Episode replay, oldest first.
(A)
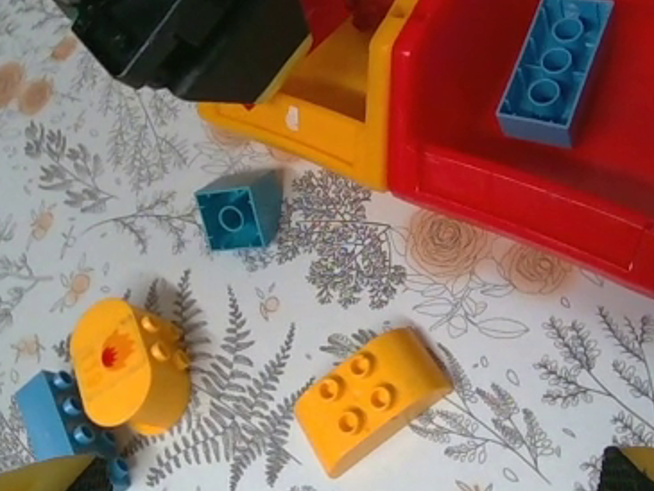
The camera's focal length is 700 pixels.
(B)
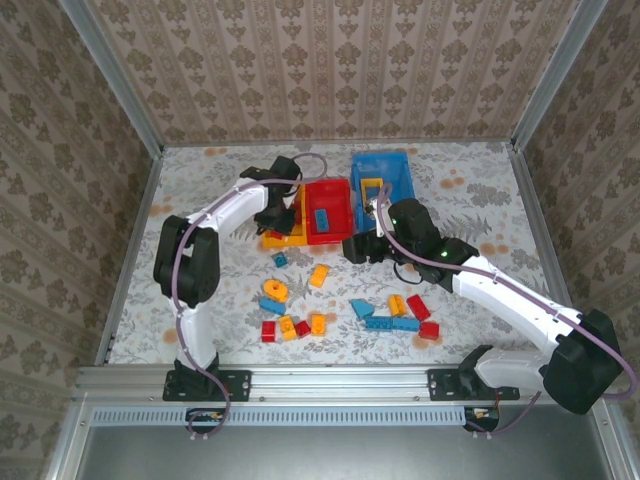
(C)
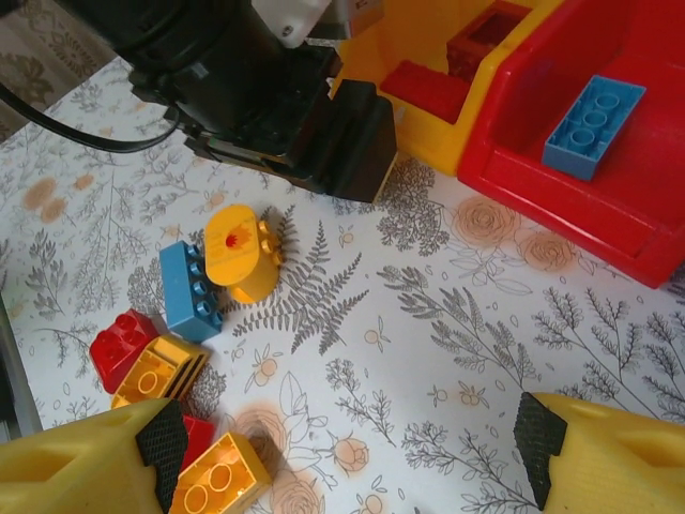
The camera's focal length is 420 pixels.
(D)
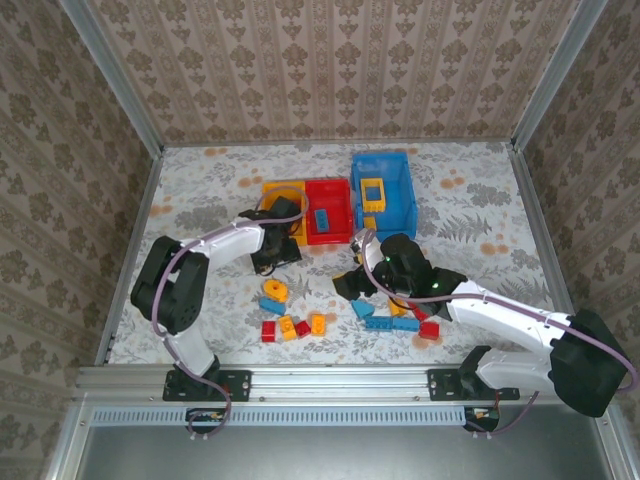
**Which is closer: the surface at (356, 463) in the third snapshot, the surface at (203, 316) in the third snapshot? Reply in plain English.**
Comparing how far the surface at (356, 463) in the third snapshot and the surface at (203, 316) in the third snapshot are from the camera, the nearer is the surface at (356, 463) in the third snapshot.

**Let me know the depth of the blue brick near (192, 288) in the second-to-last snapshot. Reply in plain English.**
The depth at the blue brick near (192, 288) in the second-to-last snapshot is 0.268 meters.

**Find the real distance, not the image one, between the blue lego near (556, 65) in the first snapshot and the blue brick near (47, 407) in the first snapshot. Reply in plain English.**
Taking depth into account, the blue lego near (556, 65) in the first snapshot and the blue brick near (47, 407) in the first snapshot are 0.279 meters apart.

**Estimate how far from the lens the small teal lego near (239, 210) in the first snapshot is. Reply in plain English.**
The distance between the lens and the small teal lego near (239, 210) in the first snapshot is 0.339 meters.

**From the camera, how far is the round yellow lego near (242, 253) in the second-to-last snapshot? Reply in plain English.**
Measured from the camera, the round yellow lego near (242, 253) in the second-to-last snapshot is 0.268 meters away.

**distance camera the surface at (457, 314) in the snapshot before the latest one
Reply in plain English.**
The surface at (457, 314) in the snapshot before the latest one lies at roughly 0.242 meters from the camera.

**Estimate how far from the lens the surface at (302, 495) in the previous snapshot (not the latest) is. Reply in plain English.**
The surface at (302, 495) in the previous snapshot (not the latest) lies at roughly 0.218 meters from the camera.

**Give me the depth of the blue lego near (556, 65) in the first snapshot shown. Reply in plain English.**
The depth of the blue lego near (556, 65) in the first snapshot shown is 0.300 meters.

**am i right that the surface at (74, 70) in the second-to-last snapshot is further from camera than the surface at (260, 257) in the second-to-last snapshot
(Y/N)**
Y

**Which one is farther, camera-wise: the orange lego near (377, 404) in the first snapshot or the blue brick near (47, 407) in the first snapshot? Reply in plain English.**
When the orange lego near (377, 404) in the first snapshot and the blue brick near (47, 407) in the first snapshot are compared by camera distance, the farther is the blue brick.

